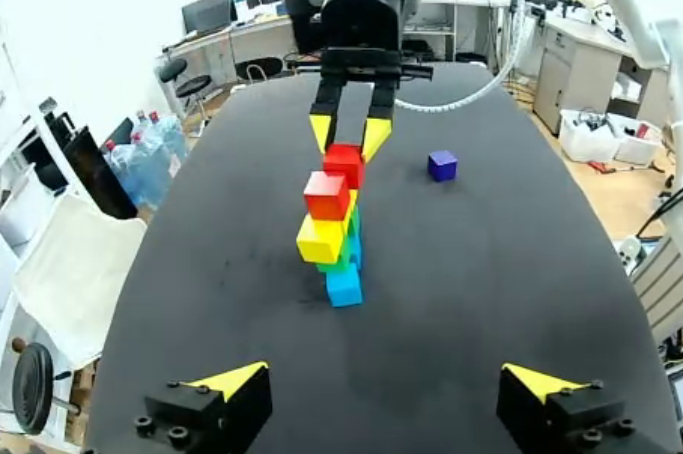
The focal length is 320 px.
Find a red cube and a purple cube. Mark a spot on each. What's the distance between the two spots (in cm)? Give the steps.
Red cube: pixel (327, 193), depth ≈ 24.5 cm
Purple cube: pixel (444, 163), depth ≈ 40.1 cm
Gap across the image ≈ 14.4 cm
Depth gap = 40.1 - 24.5 = 15.6 cm
Distance = √(gap across the image² + depth gap²) = √(14.4² + 15.6²) = 21.2 cm
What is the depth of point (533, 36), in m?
1.862
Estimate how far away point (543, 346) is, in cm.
27.3
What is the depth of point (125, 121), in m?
1.625
